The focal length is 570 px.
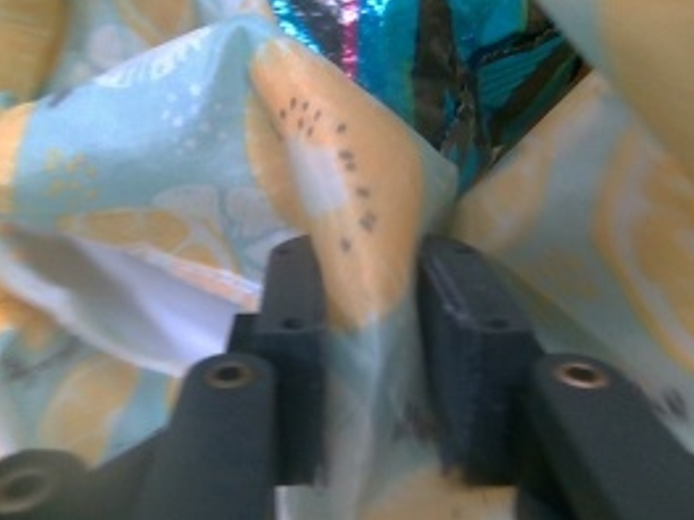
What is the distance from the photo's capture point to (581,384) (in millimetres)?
69

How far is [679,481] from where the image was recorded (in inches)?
2.20

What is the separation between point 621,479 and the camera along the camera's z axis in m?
0.06

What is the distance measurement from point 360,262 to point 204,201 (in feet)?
0.13

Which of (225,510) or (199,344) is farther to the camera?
(199,344)

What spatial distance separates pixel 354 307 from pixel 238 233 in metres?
0.04

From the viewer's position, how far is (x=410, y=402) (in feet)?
0.29

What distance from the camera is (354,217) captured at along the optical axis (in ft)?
0.29

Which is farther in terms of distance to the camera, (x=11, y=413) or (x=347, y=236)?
(x=11, y=413)

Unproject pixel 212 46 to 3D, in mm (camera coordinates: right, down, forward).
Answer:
(-24, -38, 99)

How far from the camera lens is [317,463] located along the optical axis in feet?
0.27

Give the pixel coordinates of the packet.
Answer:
(394, 11)

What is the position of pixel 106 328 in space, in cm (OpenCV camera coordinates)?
(-5.8, 1.6, 13.5)

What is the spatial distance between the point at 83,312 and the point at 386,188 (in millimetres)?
82

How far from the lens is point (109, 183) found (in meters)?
0.13

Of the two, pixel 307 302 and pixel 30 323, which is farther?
pixel 30 323

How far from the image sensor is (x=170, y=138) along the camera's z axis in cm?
11.5
